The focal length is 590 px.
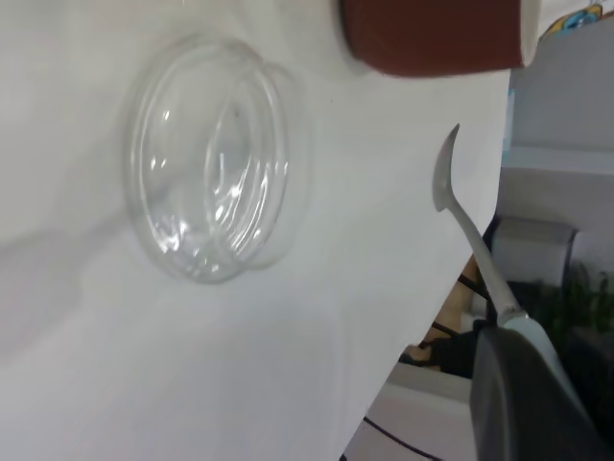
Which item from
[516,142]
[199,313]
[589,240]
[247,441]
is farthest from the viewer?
[589,240]

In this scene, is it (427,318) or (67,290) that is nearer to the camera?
(67,290)

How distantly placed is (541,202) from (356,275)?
5823 millimetres

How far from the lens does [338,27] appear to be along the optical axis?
0.296 metres

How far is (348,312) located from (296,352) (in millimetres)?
68

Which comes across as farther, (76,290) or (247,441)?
(247,441)

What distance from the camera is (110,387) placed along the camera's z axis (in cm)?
18.9

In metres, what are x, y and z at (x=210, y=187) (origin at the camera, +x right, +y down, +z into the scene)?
(-0.038, -0.019, 0.219)

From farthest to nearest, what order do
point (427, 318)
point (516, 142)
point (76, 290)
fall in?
point (516, 142), point (427, 318), point (76, 290)

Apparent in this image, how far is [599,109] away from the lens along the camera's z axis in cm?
153.0

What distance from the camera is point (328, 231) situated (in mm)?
326

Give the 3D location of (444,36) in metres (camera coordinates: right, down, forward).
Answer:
(0.061, -0.093, 0.273)

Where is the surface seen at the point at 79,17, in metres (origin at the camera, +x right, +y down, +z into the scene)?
(-0.062, -0.058, 0.158)

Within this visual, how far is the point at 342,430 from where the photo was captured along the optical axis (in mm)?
392

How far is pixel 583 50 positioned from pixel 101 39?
61.29 inches

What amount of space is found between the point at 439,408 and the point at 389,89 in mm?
1869

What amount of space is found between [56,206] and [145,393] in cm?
7.8

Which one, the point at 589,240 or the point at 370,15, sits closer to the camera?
the point at 370,15

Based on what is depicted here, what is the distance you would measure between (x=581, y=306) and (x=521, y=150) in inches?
183.82

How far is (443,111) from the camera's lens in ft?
1.677

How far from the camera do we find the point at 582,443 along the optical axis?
8.3 centimetres

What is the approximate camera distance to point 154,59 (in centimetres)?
18.4

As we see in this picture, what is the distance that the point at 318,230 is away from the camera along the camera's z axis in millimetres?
314
